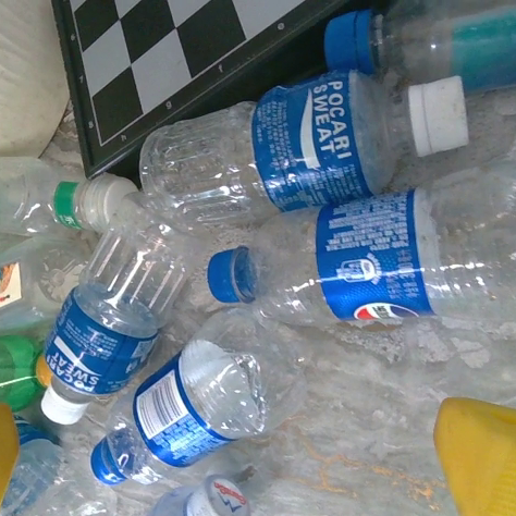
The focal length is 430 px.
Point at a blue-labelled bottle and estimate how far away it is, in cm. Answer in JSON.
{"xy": [323, 140], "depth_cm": 18.2}
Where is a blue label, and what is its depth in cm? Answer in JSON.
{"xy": [367, 258], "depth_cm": 17.1}
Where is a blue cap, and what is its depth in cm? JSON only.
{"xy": [347, 33], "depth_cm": 20.0}
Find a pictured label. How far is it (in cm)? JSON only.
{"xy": [306, 155], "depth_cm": 18.7}
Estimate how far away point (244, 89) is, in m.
0.247
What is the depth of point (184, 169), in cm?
22.1
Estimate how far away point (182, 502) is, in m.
0.233
